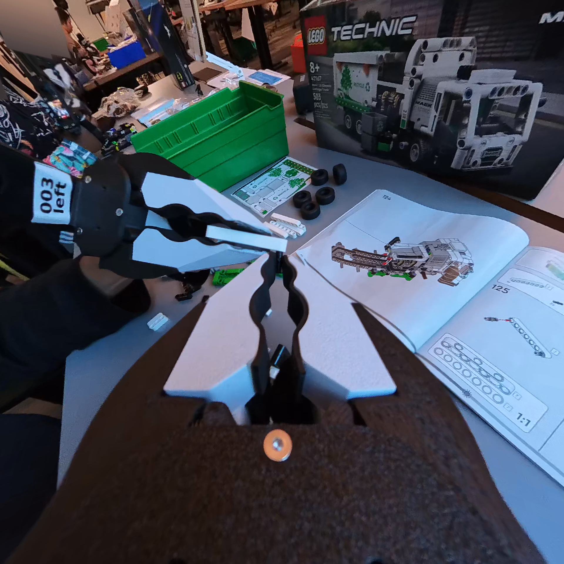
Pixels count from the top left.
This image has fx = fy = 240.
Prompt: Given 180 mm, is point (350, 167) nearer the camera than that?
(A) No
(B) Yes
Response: A

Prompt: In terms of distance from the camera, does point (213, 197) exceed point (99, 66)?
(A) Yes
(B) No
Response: B

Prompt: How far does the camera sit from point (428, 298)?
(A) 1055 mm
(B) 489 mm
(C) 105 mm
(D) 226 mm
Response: D

